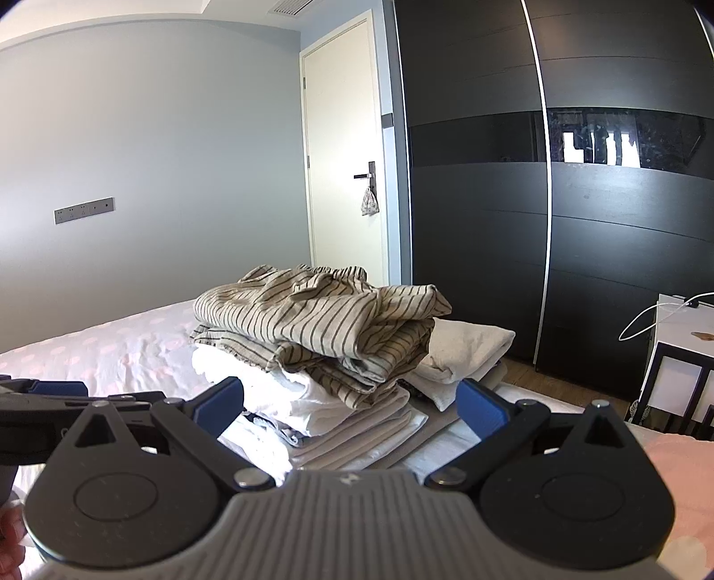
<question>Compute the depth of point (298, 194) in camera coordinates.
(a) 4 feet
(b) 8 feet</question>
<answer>(b) 8 feet</answer>
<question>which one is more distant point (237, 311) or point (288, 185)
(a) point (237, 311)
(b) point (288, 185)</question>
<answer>(b) point (288, 185)</answer>
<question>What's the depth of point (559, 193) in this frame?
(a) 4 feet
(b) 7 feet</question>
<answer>(a) 4 feet</answer>
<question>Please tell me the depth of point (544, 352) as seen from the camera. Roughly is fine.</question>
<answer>5 feet</answer>
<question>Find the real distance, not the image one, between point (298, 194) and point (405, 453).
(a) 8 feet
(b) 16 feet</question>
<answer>(a) 8 feet</answer>
